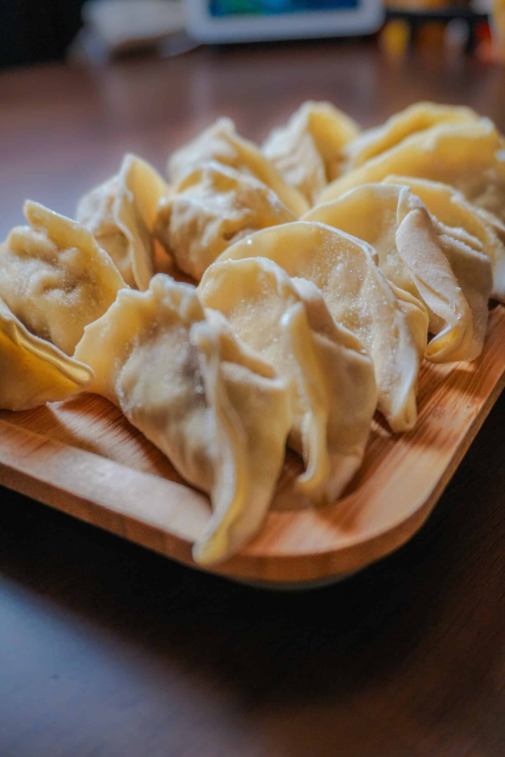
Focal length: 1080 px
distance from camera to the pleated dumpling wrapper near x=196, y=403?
About 0.284 m.
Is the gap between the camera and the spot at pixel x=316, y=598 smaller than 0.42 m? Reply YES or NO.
YES
